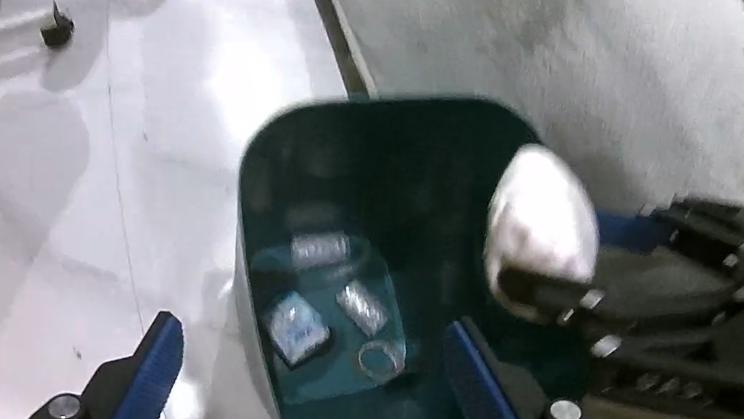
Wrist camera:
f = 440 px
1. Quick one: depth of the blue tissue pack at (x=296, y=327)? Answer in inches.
17.4in
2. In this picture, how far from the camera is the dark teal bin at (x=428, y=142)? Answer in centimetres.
31.6cm
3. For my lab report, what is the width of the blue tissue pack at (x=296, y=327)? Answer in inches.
2.2in
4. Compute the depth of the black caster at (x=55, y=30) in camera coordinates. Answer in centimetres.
49.1cm
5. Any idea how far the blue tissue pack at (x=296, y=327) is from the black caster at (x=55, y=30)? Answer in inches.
19.6in
